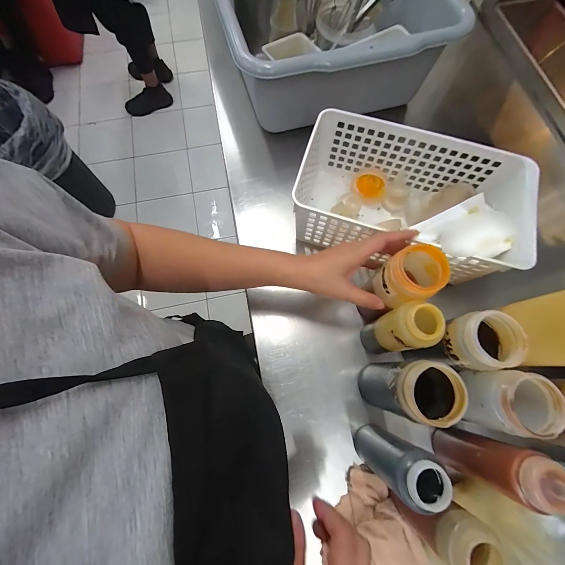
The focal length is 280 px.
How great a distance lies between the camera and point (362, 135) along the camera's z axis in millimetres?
408

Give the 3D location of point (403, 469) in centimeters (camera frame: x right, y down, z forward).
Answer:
(10.7, 16.6, 24.5)

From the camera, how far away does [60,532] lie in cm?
12.2

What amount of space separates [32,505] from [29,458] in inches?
0.71

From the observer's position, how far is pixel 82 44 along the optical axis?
180.3 centimetres

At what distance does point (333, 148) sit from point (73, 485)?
481 millimetres

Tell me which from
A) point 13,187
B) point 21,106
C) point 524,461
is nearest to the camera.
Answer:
point 13,187

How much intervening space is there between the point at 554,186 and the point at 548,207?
4.4 centimetres

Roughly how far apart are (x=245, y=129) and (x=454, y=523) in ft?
3.62

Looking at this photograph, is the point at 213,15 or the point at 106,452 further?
the point at 213,15

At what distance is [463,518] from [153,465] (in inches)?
10.30

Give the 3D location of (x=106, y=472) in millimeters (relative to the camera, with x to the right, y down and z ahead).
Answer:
(-87, 94, 136)

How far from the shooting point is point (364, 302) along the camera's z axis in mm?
317

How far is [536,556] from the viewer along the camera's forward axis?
261 millimetres

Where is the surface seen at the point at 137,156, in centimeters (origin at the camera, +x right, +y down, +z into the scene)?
(-87.3, -76.3, 166.7)

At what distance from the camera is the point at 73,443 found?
127 mm

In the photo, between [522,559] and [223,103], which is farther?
[223,103]

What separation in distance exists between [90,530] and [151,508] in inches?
1.02

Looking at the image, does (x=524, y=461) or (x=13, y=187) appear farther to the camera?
(x=524, y=461)

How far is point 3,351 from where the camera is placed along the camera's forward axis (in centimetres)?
12.5

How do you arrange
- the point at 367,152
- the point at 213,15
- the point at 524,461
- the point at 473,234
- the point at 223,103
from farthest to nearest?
the point at 223,103 → the point at 213,15 → the point at 367,152 → the point at 473,234 → the point at 524,461

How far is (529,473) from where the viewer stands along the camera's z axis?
0.24 metres

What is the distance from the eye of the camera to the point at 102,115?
1717 millimetres
